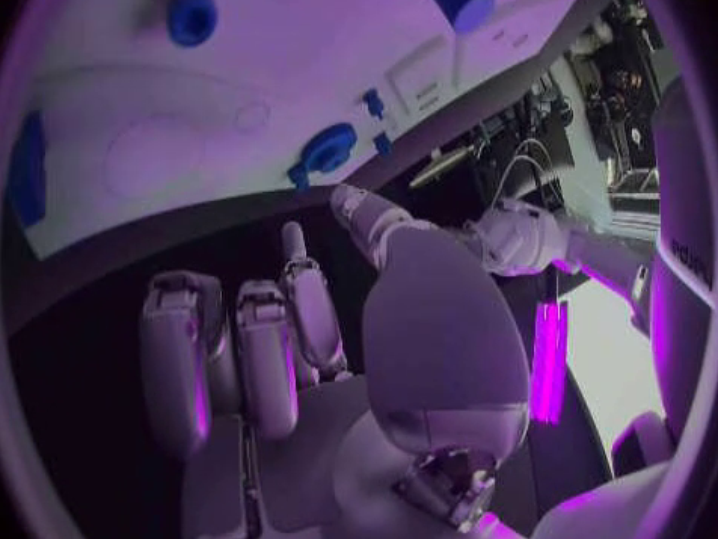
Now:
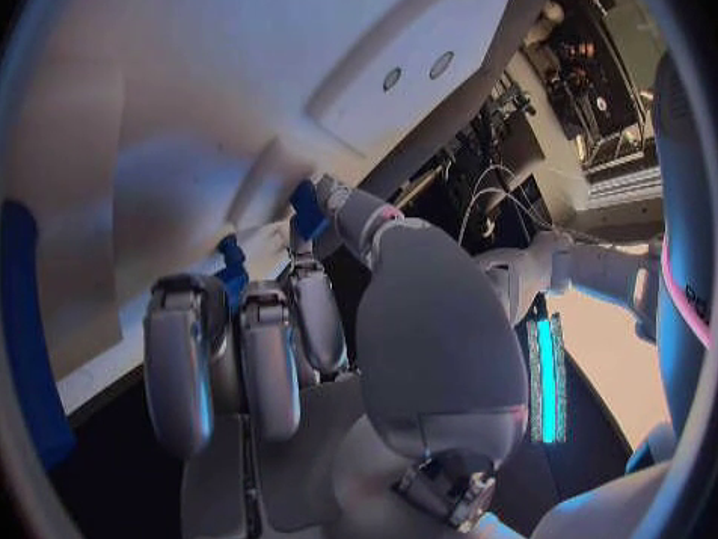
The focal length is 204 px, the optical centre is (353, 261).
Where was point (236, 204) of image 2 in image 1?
[399, 67]
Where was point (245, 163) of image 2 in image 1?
[422, 42]
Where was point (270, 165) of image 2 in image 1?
[430, 53]
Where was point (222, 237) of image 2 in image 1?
[372, 90]
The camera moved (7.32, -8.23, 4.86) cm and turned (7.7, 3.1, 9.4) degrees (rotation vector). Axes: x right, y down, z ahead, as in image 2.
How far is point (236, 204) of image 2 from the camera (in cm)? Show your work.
Same point in image 1: (399, 67)
Lens distortion: too large to triangulate
Depth by eye ≈ 9.8 cm
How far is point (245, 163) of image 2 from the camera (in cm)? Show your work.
Same point in image 1: (422, 42)
Lens distortion: too large to triangulate
Depth by eye ≈ 8.1 cm
